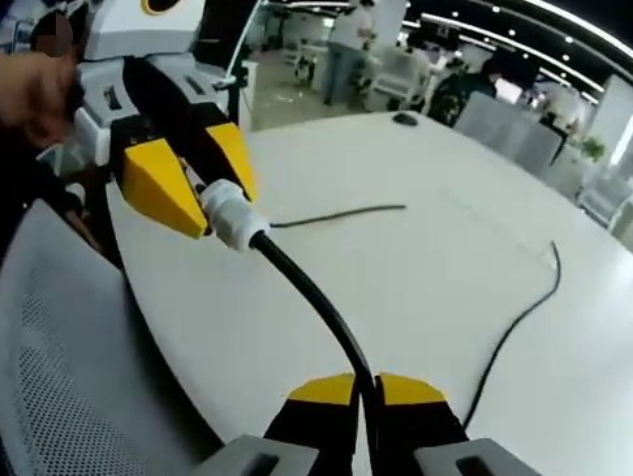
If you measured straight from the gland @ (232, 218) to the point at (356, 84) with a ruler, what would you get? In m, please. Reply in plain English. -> Straight line: 3.89 m.
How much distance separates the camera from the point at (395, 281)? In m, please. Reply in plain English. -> It's about 0.35 m away.
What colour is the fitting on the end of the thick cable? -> White
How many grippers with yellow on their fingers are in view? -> There are two grippers with yellow on their fingers.
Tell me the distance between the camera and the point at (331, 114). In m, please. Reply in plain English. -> 3.18 m from the camera.
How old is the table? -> Can't tell from the photo
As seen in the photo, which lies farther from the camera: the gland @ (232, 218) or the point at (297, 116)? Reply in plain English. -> I think the point at (297, 116).
